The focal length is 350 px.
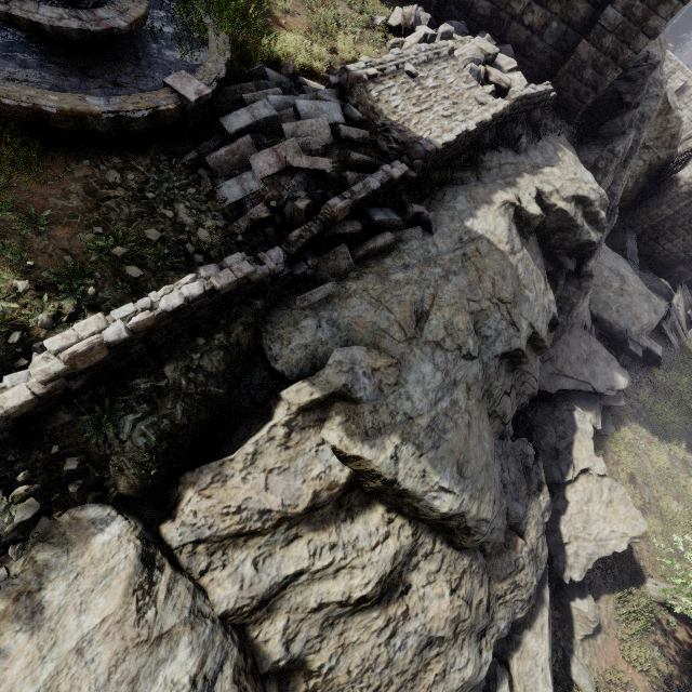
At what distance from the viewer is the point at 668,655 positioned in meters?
10.7

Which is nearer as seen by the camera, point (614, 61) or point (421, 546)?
point (421, 546)

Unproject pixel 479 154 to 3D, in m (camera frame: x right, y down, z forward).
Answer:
(2.98, -4.28, 7.71)

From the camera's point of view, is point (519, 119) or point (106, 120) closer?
point (106, 120)

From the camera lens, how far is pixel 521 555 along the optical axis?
621 cm

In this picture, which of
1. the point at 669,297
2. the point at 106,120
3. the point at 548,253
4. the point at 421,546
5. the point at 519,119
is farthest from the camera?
the point at 669,297

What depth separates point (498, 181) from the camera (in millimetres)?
7695

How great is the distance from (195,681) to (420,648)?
3.14 m

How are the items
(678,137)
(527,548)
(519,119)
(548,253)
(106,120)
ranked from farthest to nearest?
(678,137)
(548,253)
(519,119)
(527,548)
(106,120)

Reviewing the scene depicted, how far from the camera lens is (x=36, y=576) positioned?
2758mm

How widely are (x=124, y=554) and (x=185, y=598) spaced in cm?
70

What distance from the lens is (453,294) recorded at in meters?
5.55

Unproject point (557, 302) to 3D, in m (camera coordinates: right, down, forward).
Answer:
(6.62, -1.37, 10.84)

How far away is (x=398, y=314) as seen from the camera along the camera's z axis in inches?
195

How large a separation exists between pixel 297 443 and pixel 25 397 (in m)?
2.40

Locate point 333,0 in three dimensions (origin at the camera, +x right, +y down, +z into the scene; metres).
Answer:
(-0.28, -7.82, 7.83)

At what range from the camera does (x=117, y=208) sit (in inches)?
158

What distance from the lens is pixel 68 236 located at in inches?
145

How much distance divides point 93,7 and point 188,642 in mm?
7248

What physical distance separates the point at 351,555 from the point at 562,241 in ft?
30.4

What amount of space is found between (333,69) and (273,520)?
7898mm

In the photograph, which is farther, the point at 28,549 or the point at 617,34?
the point at 617,34

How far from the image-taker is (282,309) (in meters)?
4.49
